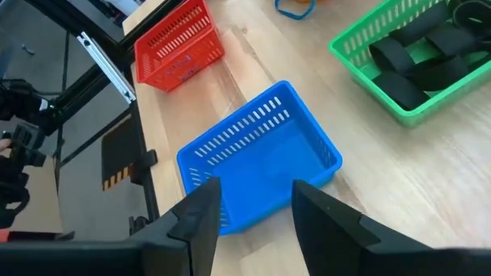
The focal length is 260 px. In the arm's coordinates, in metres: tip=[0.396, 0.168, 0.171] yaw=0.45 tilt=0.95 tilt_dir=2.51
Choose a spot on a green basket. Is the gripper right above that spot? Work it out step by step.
Green basket: pixel (400, 9)
Going straight down, the gripper lands at: (348, 231)
Gap right in the picture ≈ 0.092 m
Gap up in the picture ≈ 0.201 m
Picture right, in the arm's axes = (cos(yaw), sin(yaw)) = (cos(0.45), sin(0.45)) = (0.900, 0.435)
Picture up, in the arm's axes = (-sin(yaw), cos(yaw)) = (-0.435, 0.900)
Move = gap right * picture right + gap up * picture up = 0.092 * (0.900, 0.435) + 0.201 * (-0.435, 0.900) = (-0.005, 0.221) m
Target = tip + move = (0.396, 0.168) + (-0.005, 0.221) = (0.391, 0.389) m
Distance to move = sqrt((-0.005)^2 + 0.221^2) = 0.221 m
Lined up (within 0.02 m)? 0.221 >= 0.02, so no
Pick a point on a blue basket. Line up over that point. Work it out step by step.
Blue basket: pixel (267, 148)
Going straight down, the gripper lands at: (348, 231)
Gap right in the picture ≈ -0.073 m
Gap up in the picture ≈ 0.099 m
Picture right, in the arm's axes = (cos(yaw), sin(yaw)) = (cos(0.45), sin(0.45)) = (0.900, 0.435)
Picture up, in the arm's axes = (-sin(yaw), cos(yaw)) = (-0.435, 0.900)
Move = gap right * picture right + gap up * picture up = -0.073 * (0.900, 0.435) + 0.099 * (-0.435, 0.900) = (-0.109, 0.057) m
Target = tip + move = (0.396, 0.168) + (-0.109, 0.057) = (0.287, 0.225) m
Distance to move = sqrt((-0.109)^2 + 0.057^2) = 0.123 m
Already lined up (within 0.02 m)? 0.123 >= 0.02, so no
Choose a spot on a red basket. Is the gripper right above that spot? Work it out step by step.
Red basket: pixel (185, 56)
Going straight down, the gripper lands at: (348, 231)
Gap right in the picture ≈ -0.180 m
Gap up in the picture ≈ 0.262 m
Picture right, in the arm's axes = (cos(yaw), sin(yaw)) = (cos(0.45), sin(0.45)) = (0.900, 0.435)
Picture up, in the arm's axes = (-sin(yaw), cos(yaw)) = (-0.435, 0.900)
Move = gap right * picture right + gap up * picture up = -0.180 * (0.900, 0.435) + 0.262 * (-0.435, 0.900) = (-0.276, 0.158) m
Target = tip + move = (0.396, 0.168) + (-0.276, 0.158) = (0.120, 0.326) m
Distance to move = sqrt((-0.276)^2 + 0.158^2) = 0.318 m
Lined up (within 0.02 m)? 0.318 >= 0.02, so no
